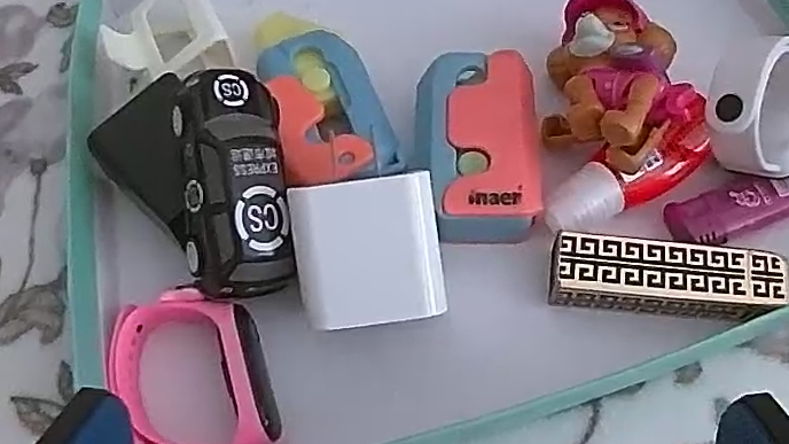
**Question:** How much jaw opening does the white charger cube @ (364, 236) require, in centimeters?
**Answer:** Approx. 4.0 centimeters.

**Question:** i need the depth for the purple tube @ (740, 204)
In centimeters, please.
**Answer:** Approx. 22.7 centimeters.

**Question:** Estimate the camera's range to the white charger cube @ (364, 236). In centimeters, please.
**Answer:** Approx. 19.8 centimeters.

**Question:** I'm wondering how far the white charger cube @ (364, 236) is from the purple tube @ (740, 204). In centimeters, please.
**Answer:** Approx. 13.0 centimeters.

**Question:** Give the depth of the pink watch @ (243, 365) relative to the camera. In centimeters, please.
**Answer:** Approx. 19.7 centimeters.

